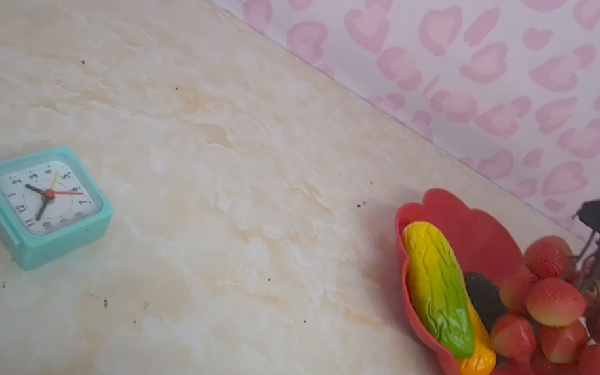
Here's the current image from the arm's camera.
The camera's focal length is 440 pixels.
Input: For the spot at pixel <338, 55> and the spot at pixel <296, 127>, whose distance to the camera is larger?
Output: the spot at pixel <338, 55>
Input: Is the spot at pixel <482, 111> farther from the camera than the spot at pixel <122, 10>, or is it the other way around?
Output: the spot at pixel <482, 111>
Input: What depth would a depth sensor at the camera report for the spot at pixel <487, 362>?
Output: about 40.1 cm
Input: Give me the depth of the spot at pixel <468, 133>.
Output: about 72.8 cm
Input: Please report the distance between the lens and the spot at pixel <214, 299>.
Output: about 33.4 cm
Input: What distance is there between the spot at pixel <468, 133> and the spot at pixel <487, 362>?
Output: about 41.4 cm
